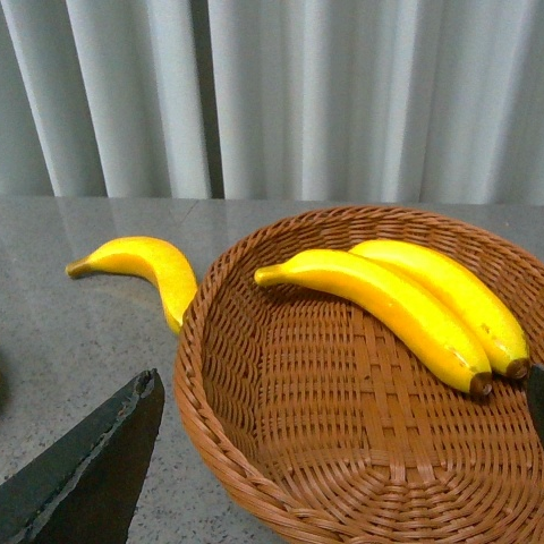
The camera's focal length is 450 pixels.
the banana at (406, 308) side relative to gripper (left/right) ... right
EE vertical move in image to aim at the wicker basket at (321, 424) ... down
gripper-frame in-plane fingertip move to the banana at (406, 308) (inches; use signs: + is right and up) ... [3, -4]
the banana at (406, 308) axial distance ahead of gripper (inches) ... 8
